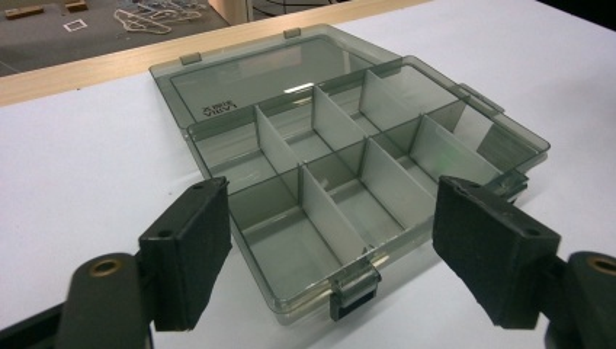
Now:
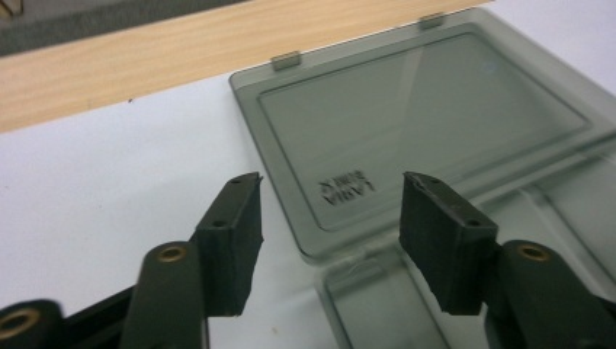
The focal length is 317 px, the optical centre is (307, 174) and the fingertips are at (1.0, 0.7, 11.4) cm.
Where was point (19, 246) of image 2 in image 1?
out of view
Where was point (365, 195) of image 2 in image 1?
[230, 110]
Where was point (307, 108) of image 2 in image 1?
[202, 80]
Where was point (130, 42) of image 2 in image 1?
[82, 66]
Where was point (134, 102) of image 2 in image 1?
[81, 90]
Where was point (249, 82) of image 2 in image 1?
[164, 72]
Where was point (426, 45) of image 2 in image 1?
[289, 46]
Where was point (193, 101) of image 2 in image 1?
[124, 85]
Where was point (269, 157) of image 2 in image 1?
[172, 104]
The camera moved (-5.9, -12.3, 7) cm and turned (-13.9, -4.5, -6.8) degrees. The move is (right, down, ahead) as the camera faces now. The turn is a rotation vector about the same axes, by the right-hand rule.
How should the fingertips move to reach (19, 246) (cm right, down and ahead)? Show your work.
Same point in image 1: out of view, so can't triangulate
Depth by eye: about 16.1 cm
Right of the camera: about -14.8 cm
Down from the camera: about 3.7 cm
Offset = (right, down, depth) - fingertips = (-14.8, 3.7, 16.1) - (1.0, 0.7, 11.4) = (-15.8, 3.0, 4.7) cm
Is that point where the fingertips would close? no
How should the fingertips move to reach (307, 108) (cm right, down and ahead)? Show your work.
Same point in image 1: (202, 80)
Lens distortion: small
With the camera's turn undone = (202, 80) rotated by (13.9, 4.5, 6.8) degrees = (236, -21)
Parallax in y = -21 - 108 = -129 px
Pixels from centre = -21 - 174 = -195 px
Depth = (focal length * move down - pixels from centre * move ahead) / parallax = (317 * (-12.3) - (-195) * 7) / (-129) = (-3899.1 - (-1365)) / (-129) = -2534.1 / (-129) = 19.6 cm
Right of the camera = (x - centre x) * depth / focal length = (307 - 307) * 19.6 / 317 = 0.0 cm
Down from the camera = (y - centre y) * depth / focal length = (108 - 174) * 19.6 / 317 = -4.1 cm
Offset = (right, down, depth) - fingertips = (0.0, -4.1, 19.6) - (1.0, 0.7, 11.4) = (-1.0, -4.8, 8.2) cm
Is that point where the fingertips would close? no
